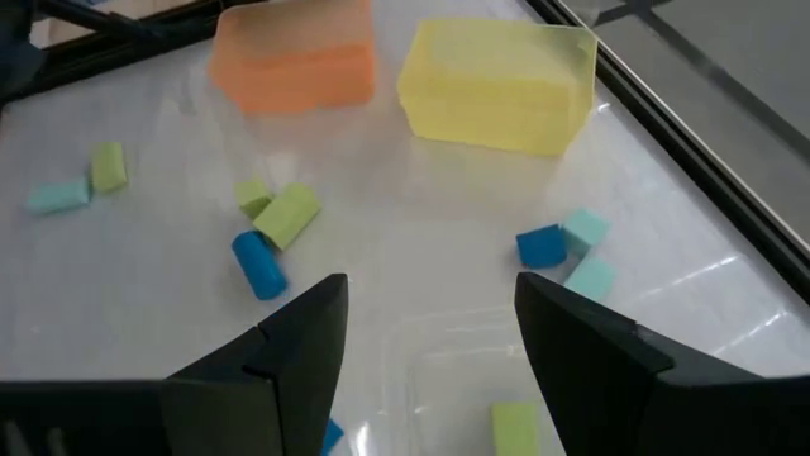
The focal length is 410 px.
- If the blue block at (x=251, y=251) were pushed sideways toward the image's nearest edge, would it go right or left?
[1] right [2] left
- 2
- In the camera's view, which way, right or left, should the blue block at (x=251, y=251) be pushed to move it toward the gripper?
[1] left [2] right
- 2
